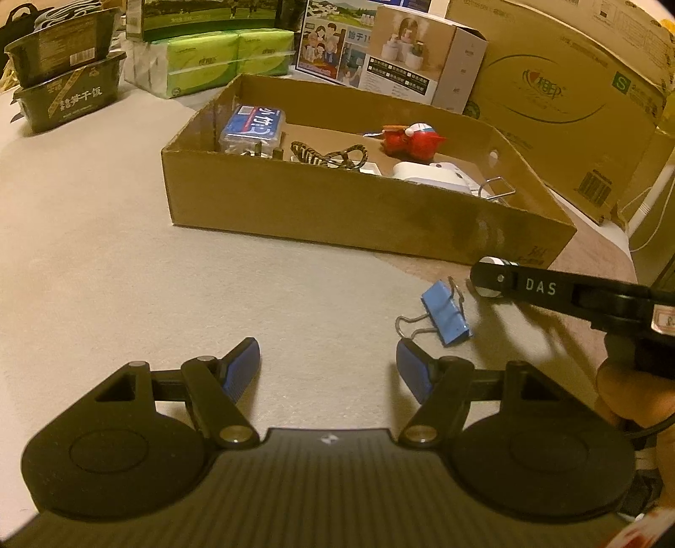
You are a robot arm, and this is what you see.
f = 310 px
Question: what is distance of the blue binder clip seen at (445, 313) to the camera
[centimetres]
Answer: 19.4 centimetres, roughly.

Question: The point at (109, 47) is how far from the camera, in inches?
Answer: Roughly 12.5 inches from the viewpoint.

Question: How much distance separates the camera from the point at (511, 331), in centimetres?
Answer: Close to 21.0 centimetres.

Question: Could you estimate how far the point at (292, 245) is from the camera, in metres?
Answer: 0.226 metres from the camera.

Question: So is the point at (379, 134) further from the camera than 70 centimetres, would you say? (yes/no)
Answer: no

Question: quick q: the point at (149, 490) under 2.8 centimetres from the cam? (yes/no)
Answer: no

